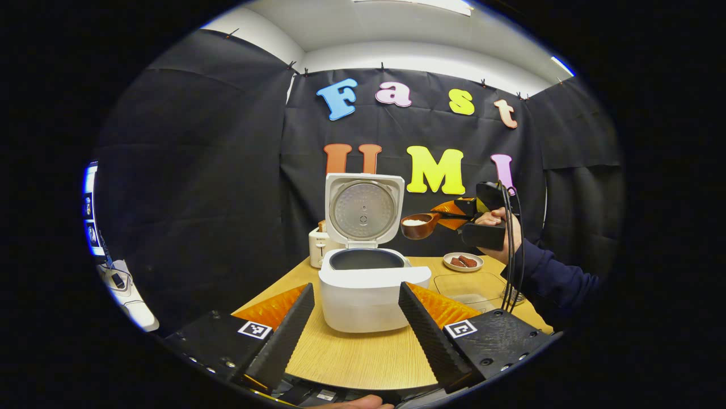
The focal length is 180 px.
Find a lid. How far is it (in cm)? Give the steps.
Location: (364, 195)
Edges: (325, 210), (401, 210)
Size in pixels = 401 - 325 = 76 px
Physical size ≈ 21.7 cm
Depth = focal length × physical size / size in pixels = 180 × 21.7 / 76 = 51.4 cm
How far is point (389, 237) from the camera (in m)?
0.538
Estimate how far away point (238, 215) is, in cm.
72.8
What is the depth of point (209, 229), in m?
0.599
